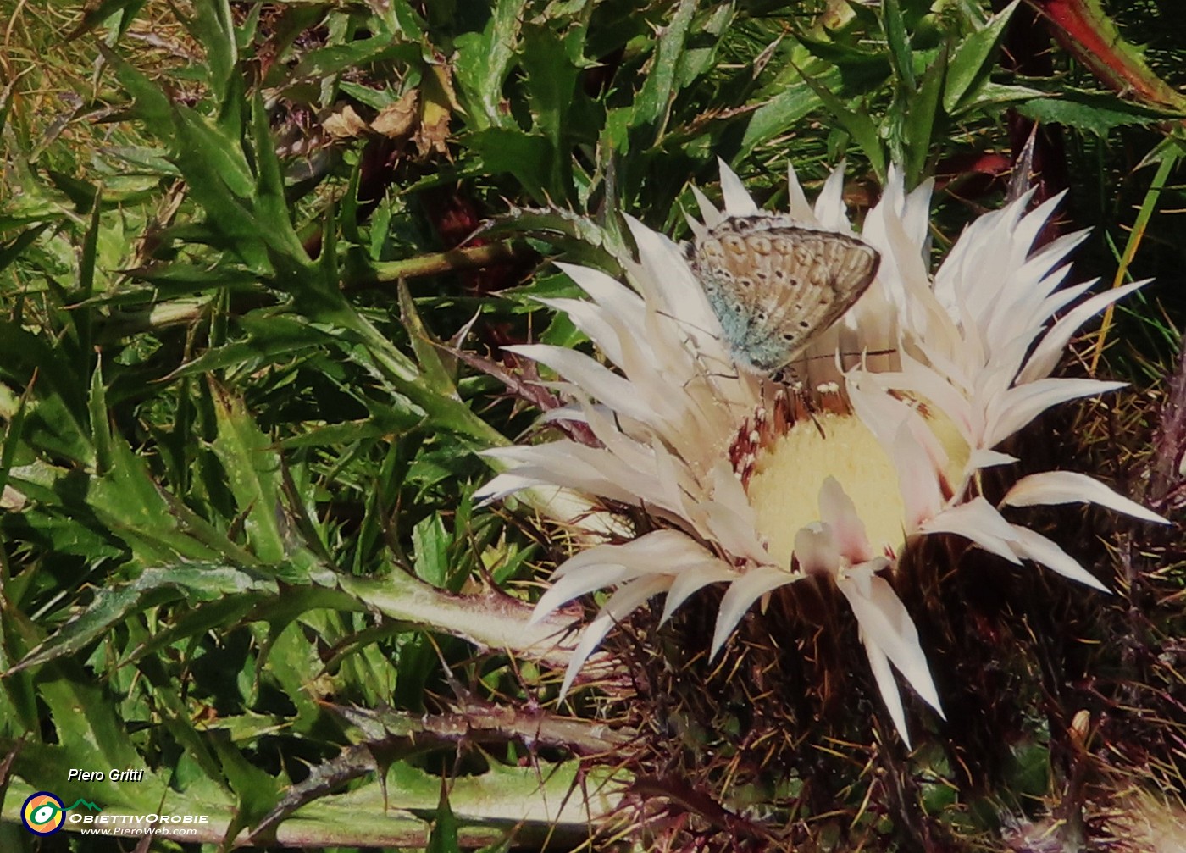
Quick check: the yellow flower center seen at (838, 456) wider than 0.036m? (Y/N) N
In this image, is the butterfly seen at (778, 283) narrower than 0.045m? (Y/N) Y
Say the depth of the yellow flower center seen at (838, 456). No need to be exact. 0.20m
Who is nearer to the camera, the green leaf seen at (140, 601) or the butterfly seen at (778, 283)? the butterfly
How far is the pointed white petal seen at (1073, 494) from me, looking through this camera? No need to be exact. 0.18m
